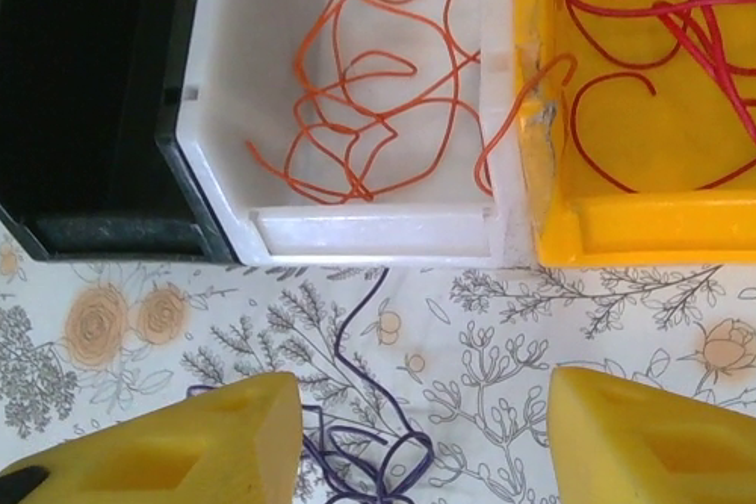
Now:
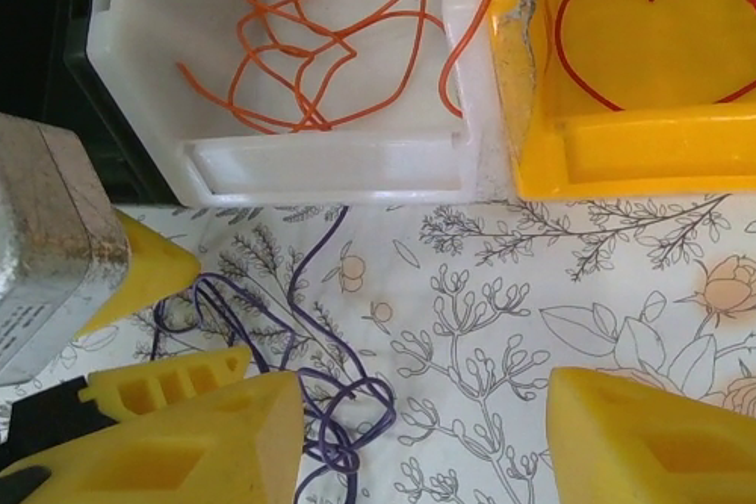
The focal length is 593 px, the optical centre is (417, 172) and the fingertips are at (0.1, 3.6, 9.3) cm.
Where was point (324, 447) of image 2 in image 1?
[361, 488]
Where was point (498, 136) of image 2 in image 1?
[523, 214]
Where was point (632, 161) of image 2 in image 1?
[639, 235]
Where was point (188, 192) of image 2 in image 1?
[247, 253]
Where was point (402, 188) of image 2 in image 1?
[437, 254]
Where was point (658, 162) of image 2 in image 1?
[659, 238]
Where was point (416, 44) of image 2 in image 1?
[449, 126]
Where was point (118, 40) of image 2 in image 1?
[203, 124]
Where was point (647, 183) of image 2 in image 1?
[652, 255]
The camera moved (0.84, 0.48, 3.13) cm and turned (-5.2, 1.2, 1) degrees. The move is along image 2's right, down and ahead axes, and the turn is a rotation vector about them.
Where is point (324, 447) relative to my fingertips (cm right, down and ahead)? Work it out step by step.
In image 1: (361, 488)
Lens distortion: small
Corrected for the turn = (361, 488) rotated by (5.2, -1.2, -1) degrees = (356, 423)
Parallax in x = 356 - 324 = 32 px
Pixels from centre = 356 - 417 = -61 px
Depth = (focal length · move right - pixels from centre · move ahead) / parallax = (593 · 0.84 - (-61) · 3.13) / 32 = (498.12 - (-190.93)) / 32 = 689.05 / 32 = 21.5 cm
Right of the camera = (x - centre x) · depth / focal length = (324 - 417) · 21.5 / 593 = -3.4 cm
Down from the camera = (y - centre y) · depth / focal length = (447 - 172) · 21.5 / 593 = 10.0 cm
Offset = (right, down, depth) - fingertips = (-3.4, 10.0, 21.5) - (0.1, 3.6, 9.3) = (-3.5, 6.4, 12.2) cm
Is that point where the fingertips would close? no
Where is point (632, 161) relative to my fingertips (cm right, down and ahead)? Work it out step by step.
In image 1: (639, 235)
Lens distortion: small
Corrected for the turn = (639, 235) rotated by (5.2, -1.2, -1) degrees = (624, 177)
Parallax in y = 177 - 161 = 16 px
Pixels from centre = 177 - 172 = 5 px
Depth = (focal length · move down - pixels from centre · move ahead) / parallax = (593 · 0.48 - 5 · 3.13) / 16 = (284.64 - 15.65) / 16 = 268.99 / 16 = 16.8 cm
Right of the camera = (x - centre x) · depth / focal length = (632 - 417) · 16.8 / 593 = 6.1 cm
Down from the camera = (y - centre y) · depth / focal length = (161 - 172) · 16.8 / 593 = -0.3 cm
Offset = (right, down, depth) - fingertips = (6.1, -0.3, 16.8) - (0.1, 3.6, 9.3) = (6.0, -3.9, 7.5) cm
Is that point where the fingertips would close? no
